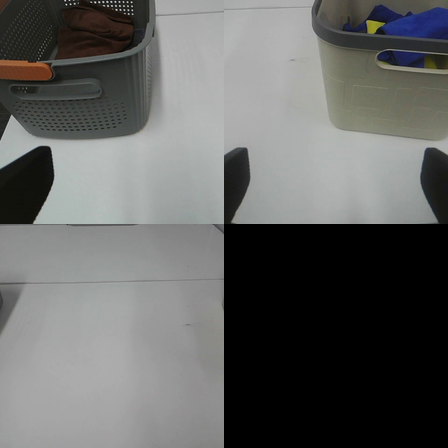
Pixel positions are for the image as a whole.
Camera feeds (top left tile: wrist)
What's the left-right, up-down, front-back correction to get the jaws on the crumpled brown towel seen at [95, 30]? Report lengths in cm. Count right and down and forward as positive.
(-10.3, -3.9, +41.7)
